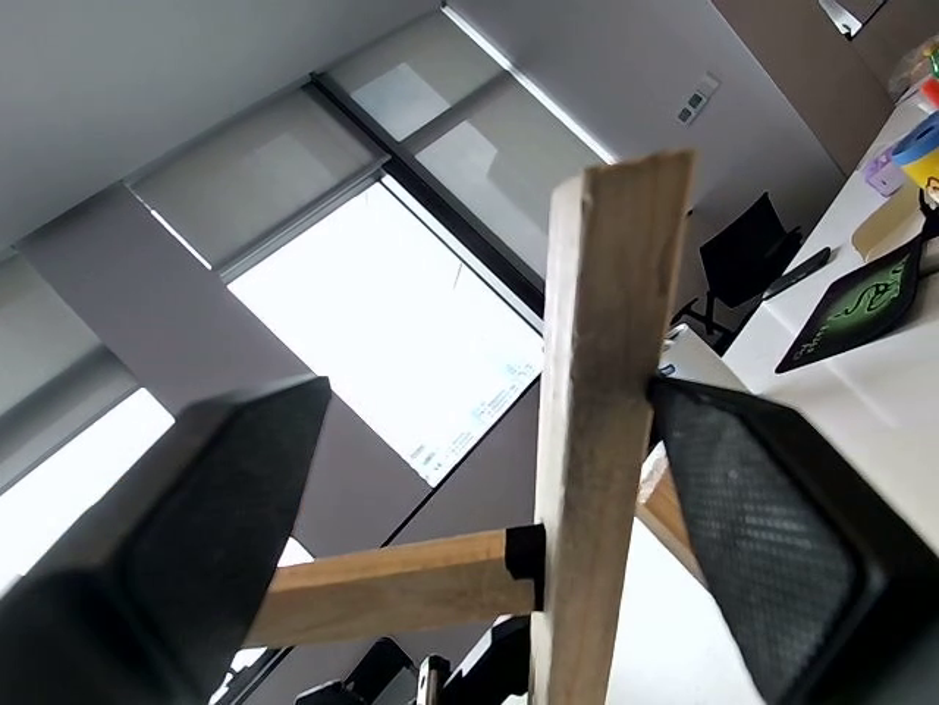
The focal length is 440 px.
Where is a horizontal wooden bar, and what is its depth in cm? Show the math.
Position in the image: (451, 580)
Opposite edges: (387, 547), (400, 630)
Size in pixels = √((400 - 387)² + (630 - 547)²) = 84 px
Physical size ≈ 2.8 cm
Distance from the camera = focal length · physical size / size in pixels = 440 · 2.8 / 84 = 14.7 cm
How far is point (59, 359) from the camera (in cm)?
171.9
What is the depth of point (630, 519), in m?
0.11
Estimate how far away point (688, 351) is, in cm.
74.2
